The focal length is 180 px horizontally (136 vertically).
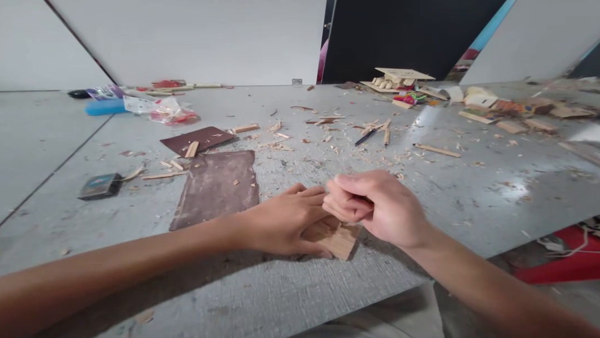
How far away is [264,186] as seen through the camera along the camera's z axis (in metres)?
0.344

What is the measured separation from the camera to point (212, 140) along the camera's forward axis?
45.9 centimetres

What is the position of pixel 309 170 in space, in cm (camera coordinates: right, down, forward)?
(2.1, 0.3, 38.7)

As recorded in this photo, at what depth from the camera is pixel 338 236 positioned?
25.3 cm

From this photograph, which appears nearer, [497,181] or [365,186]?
[365,186]

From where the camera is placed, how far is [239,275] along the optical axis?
226mm

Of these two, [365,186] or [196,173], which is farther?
[196,173]

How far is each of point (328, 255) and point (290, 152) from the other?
29.2cm

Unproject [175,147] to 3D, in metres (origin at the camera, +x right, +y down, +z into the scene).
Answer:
(-0.292, -0.068, 0.437)

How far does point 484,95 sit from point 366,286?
41.55 inches

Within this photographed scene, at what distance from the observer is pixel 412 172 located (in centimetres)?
39.5

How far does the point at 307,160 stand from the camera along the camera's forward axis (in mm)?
415

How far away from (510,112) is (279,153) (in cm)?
94.8

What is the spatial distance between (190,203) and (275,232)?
0.187 metres

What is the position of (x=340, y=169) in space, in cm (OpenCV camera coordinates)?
(9.0, 0.2, 39.2)

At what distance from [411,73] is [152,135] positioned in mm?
1100

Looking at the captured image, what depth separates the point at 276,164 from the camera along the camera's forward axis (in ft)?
1.307

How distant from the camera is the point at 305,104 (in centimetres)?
68.3

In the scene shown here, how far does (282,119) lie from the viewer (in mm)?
575

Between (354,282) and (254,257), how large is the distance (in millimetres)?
133
